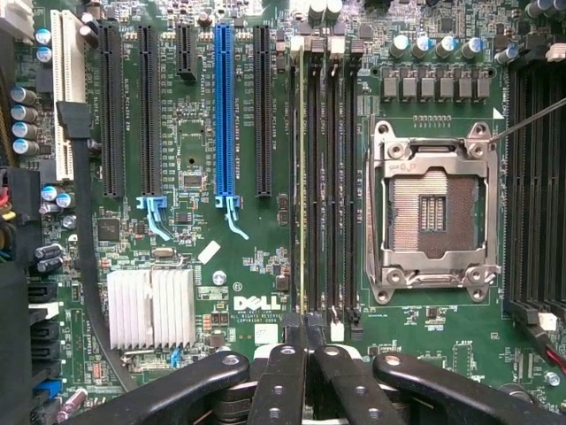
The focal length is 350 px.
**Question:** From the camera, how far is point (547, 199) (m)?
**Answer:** ~0.20 metres

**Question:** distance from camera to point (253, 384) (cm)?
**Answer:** ~10 centimetres

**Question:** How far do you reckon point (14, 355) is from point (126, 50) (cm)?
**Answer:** ~16 centimetres

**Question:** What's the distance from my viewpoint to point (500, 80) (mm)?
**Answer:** ~198 millimetres

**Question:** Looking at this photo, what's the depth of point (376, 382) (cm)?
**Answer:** ~9 centimetres

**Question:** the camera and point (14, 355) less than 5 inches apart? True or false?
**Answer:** False

